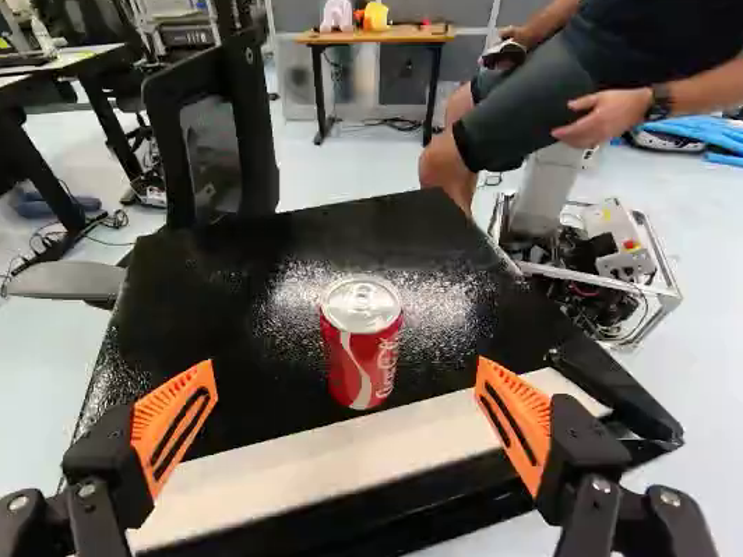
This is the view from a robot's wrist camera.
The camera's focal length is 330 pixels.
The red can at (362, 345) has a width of 5 centimetres.
